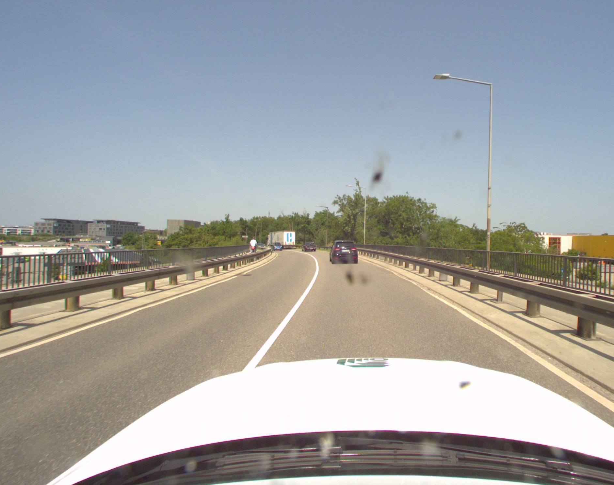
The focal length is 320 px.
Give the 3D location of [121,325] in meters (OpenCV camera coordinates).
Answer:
(-3.38, 1.53, 6.62)

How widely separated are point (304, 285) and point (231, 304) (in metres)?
3.31

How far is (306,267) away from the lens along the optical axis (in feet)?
63.7

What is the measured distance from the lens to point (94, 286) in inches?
305

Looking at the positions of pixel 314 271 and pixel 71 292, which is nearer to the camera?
pixel 71 292

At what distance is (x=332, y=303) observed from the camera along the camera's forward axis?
25.3ft

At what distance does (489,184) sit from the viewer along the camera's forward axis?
1292 centimetres

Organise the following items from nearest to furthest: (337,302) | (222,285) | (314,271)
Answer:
(337,302)
(222,285)
(314,271)

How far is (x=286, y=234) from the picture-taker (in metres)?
68.6

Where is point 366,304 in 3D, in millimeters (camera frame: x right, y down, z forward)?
(1464, 1452, 7439)

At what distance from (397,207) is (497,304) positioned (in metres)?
36.8

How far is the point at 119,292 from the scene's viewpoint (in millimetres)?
8811

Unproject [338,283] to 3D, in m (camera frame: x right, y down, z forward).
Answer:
(1.19, 1.46, 11.41)

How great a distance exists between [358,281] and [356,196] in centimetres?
3834

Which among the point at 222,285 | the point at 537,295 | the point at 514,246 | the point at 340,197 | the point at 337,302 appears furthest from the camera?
the point at 340,197

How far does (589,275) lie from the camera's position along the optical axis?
7.04 metres

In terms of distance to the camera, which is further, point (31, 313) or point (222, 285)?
point (222, 285)

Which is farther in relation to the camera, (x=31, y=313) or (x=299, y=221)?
(x=299, y=221)

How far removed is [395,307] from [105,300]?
7.01 meters

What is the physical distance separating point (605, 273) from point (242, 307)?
862 centimetres

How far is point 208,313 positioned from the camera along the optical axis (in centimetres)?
731

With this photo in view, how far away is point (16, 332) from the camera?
6050 millimetres

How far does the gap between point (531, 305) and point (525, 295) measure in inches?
17.4
